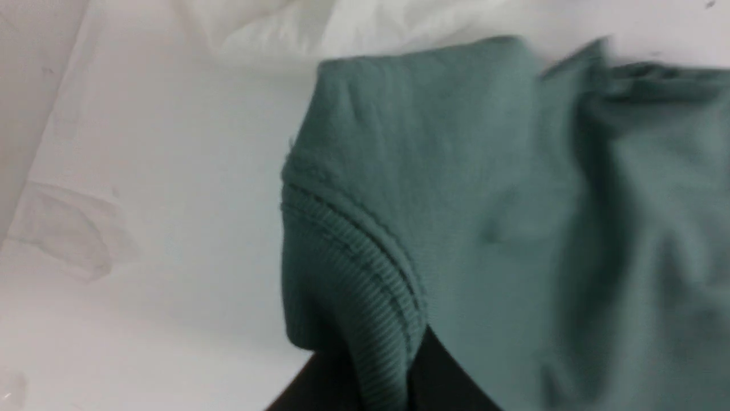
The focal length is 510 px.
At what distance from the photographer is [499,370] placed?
0.341 metres

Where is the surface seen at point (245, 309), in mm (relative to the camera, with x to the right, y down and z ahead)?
(-86, 68, 362)

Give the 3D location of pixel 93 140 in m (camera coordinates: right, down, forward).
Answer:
(-0.197, -0.051, 0.373)

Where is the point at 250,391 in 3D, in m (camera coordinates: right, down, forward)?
(-0.082, 0.126, 0.360)

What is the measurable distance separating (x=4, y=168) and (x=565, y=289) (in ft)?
1.330

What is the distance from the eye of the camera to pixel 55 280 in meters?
0.371

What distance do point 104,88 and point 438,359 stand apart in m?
0.367

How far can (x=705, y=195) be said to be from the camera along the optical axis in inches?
13.20

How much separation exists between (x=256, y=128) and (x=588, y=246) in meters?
0.242

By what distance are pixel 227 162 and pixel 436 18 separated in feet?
0.570

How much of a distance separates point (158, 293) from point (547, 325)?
270 millimetres

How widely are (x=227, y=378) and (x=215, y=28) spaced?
24.4cm

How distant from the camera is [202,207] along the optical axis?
0.367 meters

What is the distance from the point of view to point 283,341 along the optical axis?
360mm

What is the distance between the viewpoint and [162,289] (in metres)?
0.366

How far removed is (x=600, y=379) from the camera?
0.334m

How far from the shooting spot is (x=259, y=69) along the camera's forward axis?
0.366 meters

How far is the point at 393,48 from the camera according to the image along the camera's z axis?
350 mm
